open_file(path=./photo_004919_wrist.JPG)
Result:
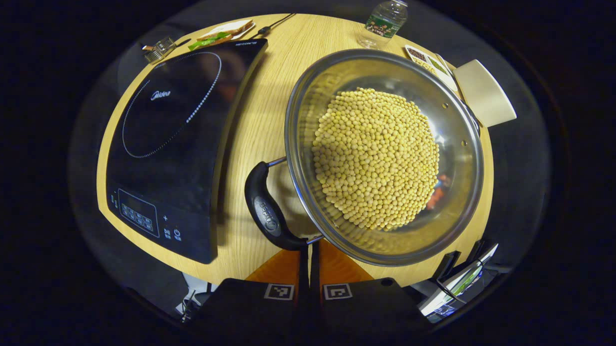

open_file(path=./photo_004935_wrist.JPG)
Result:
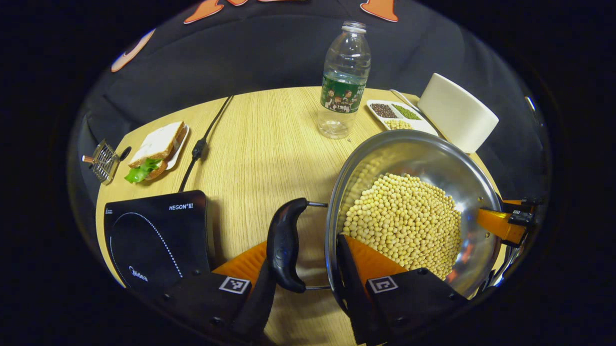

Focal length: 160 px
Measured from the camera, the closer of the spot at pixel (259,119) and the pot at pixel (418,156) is the pot at pixel (418,156).
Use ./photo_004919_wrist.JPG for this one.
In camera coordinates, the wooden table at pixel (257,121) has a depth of 16.8 cm.
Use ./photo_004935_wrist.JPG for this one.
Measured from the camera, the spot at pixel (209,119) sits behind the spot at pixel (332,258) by 18.5 cm.
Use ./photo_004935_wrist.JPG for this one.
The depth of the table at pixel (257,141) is 24.1 cm.
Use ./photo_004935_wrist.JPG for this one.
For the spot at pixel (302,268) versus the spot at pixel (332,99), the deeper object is the spot at pixel (332,99).
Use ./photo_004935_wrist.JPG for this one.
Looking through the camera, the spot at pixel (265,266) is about 8.9 cm away.
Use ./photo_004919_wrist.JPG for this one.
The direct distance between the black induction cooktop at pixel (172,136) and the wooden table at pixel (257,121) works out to 10.6 cm.
